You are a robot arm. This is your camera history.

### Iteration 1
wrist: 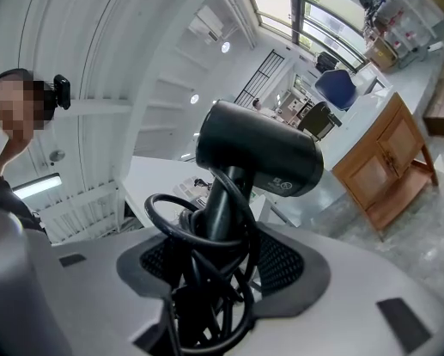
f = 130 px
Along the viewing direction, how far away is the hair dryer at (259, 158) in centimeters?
11 cm
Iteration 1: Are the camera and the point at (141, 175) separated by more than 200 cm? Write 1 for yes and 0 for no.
1
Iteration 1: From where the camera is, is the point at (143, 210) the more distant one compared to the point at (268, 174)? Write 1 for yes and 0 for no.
1

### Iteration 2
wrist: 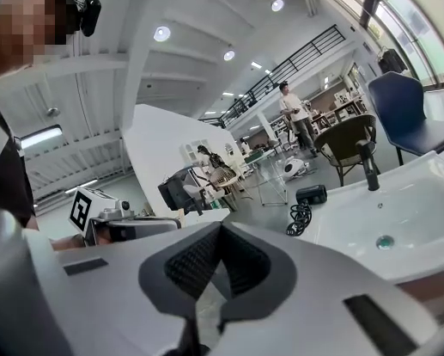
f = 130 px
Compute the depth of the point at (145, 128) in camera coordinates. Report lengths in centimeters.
283 cm
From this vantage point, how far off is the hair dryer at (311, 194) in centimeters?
46 cm
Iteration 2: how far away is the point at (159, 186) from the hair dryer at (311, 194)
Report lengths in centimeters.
257 cm
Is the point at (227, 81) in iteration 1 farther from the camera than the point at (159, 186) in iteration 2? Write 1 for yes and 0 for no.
1
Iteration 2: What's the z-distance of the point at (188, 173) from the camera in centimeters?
230 cm
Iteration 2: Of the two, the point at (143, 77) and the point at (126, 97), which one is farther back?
the point at (143, 77)
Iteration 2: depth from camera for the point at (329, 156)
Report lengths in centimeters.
98 cm
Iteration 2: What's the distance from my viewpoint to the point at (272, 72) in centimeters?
456 cm
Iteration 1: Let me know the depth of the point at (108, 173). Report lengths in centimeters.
215 cm
